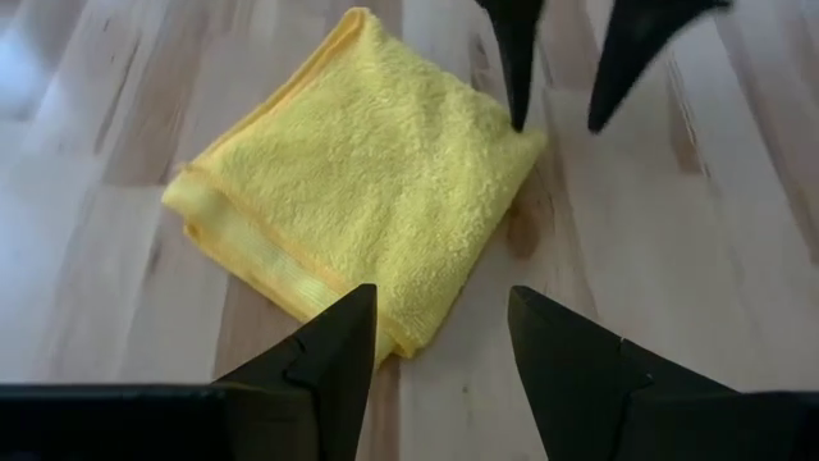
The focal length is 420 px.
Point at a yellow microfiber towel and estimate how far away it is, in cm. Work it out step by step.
Location: (351, 191)
Edges: (273, 300), (437, 68)
Size in pixels = sqrt((437 - 273)**2 + (300 - 68)**2) = 284 px
Real size ~ 15.9 cm
Distance from the camera = focal length * real size / size in pixels = 420 * 15.9 / 284 = 23.5 cm
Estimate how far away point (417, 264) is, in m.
0.203
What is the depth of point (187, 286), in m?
0.213
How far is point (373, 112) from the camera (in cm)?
23.5
